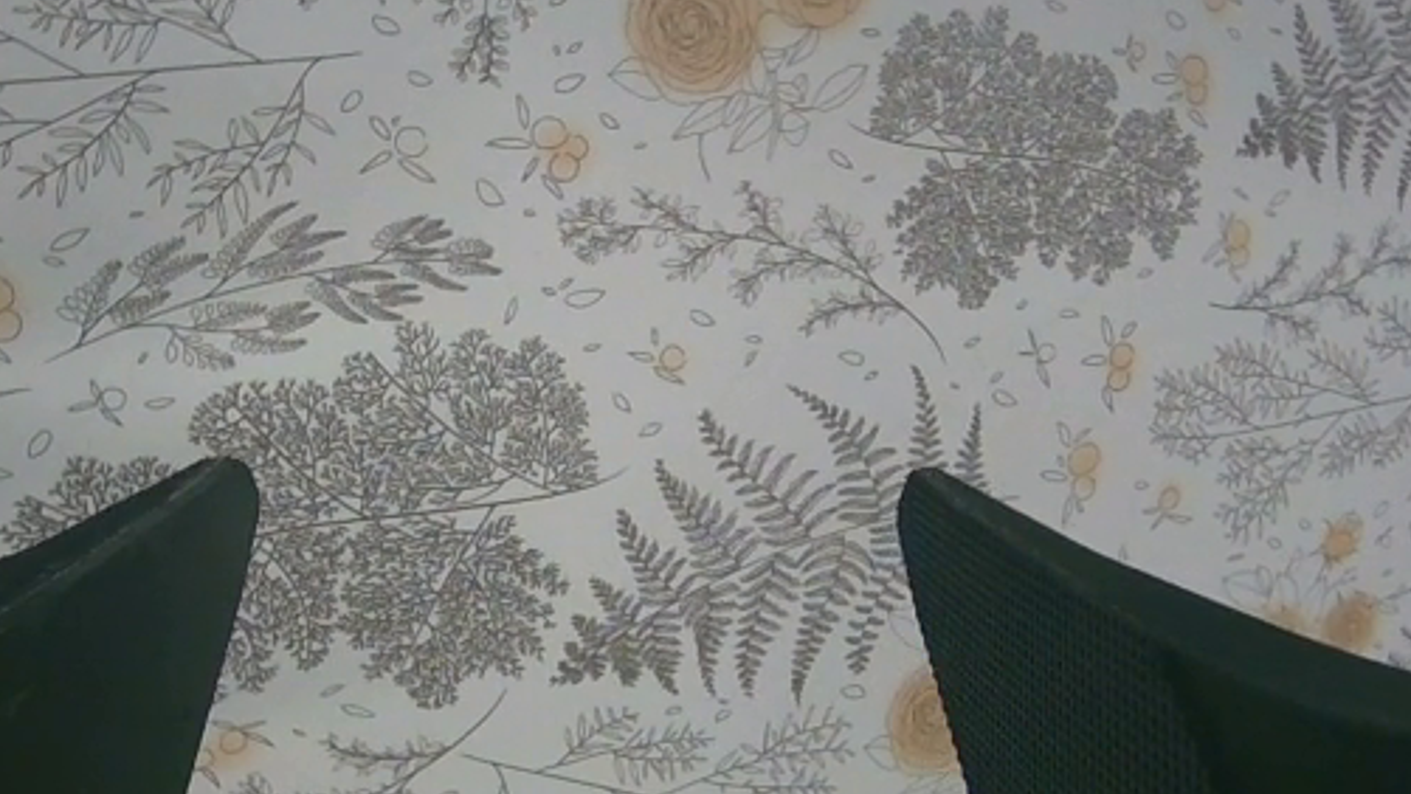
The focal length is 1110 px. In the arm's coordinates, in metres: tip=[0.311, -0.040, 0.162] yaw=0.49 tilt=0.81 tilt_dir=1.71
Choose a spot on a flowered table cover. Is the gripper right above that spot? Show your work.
Flowered table cover: at (590, 119)
Going straight down, the gripper lands at: (381, 351)
Offset right in the picture ≈ 0.056 m
Offset up in the picture ≈ 0.061 m
Picture right, in the arm's axes = (cos(yaw), sin(yaw)) = (cos(0.49), sin(0.49)) = (0.882, 0.471)
Picture up, in the arm's axes = (-sin(yaw), cos(yaw)) = (-0.471, 0.882)
Move = offset right × picture right + offset up × picture up = 0.056 × (0.882, 0.471) + 0.061 × (-0.471, 0.882) = (0.021, 0.080) m
New position = tip + move = (0.311, -0.040) + (0.021, 0.080) = (0.332, 0.040) m
Length of the move = √(0.021² + 0.080²) = 0.083 m
Lined up (within 0.02 m)? 0.083 ≥ 0.02, so no
